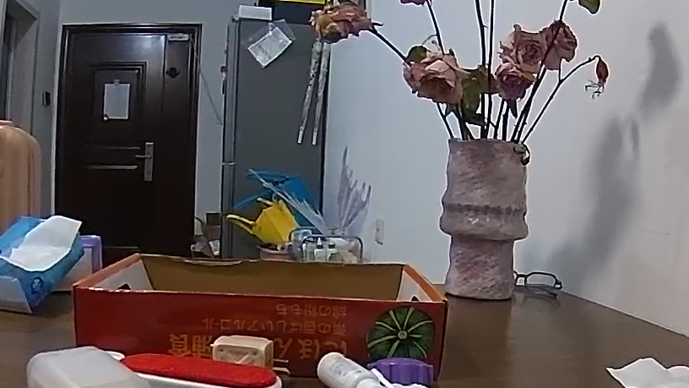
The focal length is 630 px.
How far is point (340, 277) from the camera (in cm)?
75.5
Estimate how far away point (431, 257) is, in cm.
178.9
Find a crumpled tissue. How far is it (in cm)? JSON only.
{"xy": [681, 384], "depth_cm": 49.7}
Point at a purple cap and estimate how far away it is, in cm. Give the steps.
Position in the image: (407, 368)
Edges: (368, 366), (435, 375)
Apparent size = sqrt((435 - 368)^2 + (375 - 366)^2) = 68 px
Actual size: about 5.5 cm
Distance = focal length * actual size / apparent size = 630 * 5.5 / 68 = 51.0 cm
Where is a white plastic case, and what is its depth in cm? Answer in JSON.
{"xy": [82, 384], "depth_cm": 37.6}
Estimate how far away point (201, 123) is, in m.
4.996
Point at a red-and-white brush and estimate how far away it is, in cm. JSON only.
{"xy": [268, 380], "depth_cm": 44.2}
